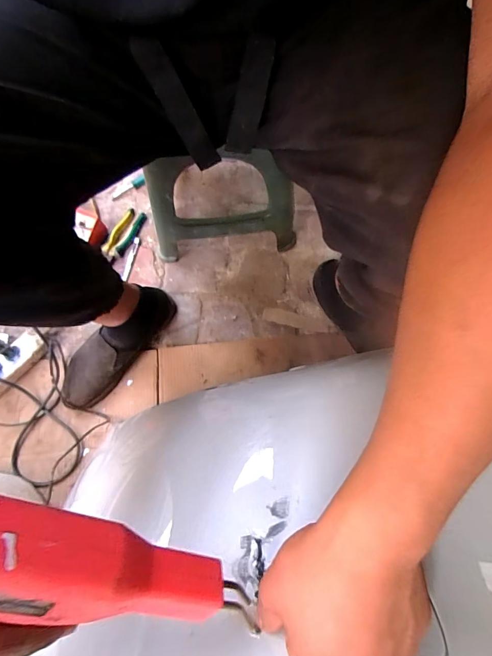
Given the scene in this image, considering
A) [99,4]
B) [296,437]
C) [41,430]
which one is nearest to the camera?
[99,4]

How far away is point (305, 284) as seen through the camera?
2.578 ft

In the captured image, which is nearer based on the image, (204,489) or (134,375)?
(204,489)

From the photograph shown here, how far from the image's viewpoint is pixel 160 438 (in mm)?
505

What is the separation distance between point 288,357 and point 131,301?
320 mm

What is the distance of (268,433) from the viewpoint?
410 mm

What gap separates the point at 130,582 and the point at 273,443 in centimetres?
20.9

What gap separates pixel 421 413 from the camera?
0.593 feet

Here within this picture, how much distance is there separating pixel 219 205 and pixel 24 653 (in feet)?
2.628

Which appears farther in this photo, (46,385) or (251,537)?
(46,385)

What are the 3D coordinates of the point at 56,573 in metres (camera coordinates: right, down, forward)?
(-0.097, 0.125, 0.190)

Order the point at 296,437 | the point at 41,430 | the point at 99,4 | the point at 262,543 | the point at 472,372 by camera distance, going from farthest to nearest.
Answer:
the point at 41,430 → the point at 296,437 → the point at 262,543 → the point at 99,4 → the point at 472,372

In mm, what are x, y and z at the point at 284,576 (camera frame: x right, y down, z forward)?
(23, 151, 229)

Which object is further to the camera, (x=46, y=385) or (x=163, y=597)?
(x=46, y=385)

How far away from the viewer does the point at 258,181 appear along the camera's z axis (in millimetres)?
865

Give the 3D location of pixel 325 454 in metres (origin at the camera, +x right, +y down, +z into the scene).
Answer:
(0.077, 0.122, 0.362)

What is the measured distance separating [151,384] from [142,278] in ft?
0.788

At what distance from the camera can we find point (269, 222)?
0.732 meters

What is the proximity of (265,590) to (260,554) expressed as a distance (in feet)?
0.279

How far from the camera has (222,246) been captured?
2.700 feet

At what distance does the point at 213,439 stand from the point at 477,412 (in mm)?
341

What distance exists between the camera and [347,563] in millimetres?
199

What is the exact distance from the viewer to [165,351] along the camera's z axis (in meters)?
0.735
